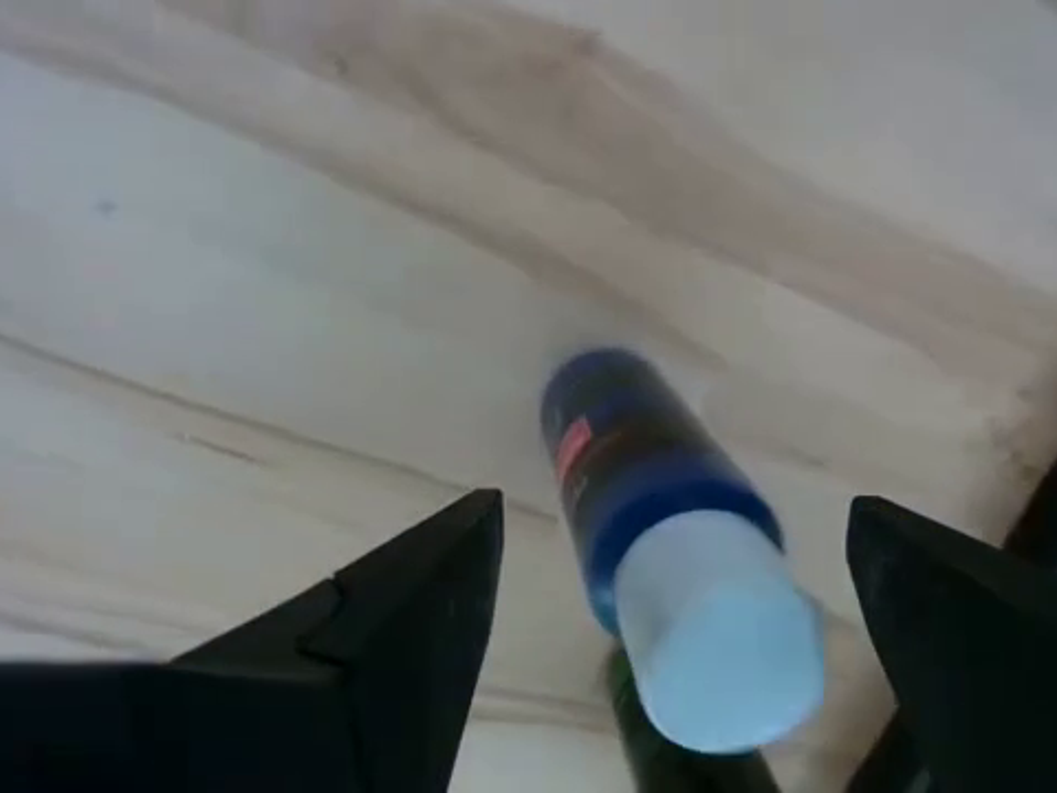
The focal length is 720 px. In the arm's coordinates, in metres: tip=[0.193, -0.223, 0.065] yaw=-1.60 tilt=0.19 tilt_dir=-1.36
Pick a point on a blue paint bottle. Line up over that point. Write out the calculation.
Blue paint bottle: pixel (668, 540)
Going straight down, the gripper lands at: (685, 523)
Offset right in the picture ≈ -0.004 m
Offset up in the picture ≈ 0.000 m
Picture right, in the arm's axes = (cos(yaw), sin(yaw)) = (cos(-1.60), sin(-1.60)) = (-0.029, -1.000)
Picture up, in the arm's axes = (-sin(yaw), cos(yaw)) = (1.000, -0.029)
Move = offset right × picture right + offset up × picture up = -0.004 × (-0.029, -1.000) + 0.000 × (1.000, -0.029) = (0.000, 0.004) m
New position = tip + move = (0.193, -0.223) + (0.000, 0.004) = (0.193, -0.219) m
Distance to move = √(0.000² + 0.004²) = 0.004 m
Lined up already (within 0.02 m)? 0.004 < 0.02, so yes
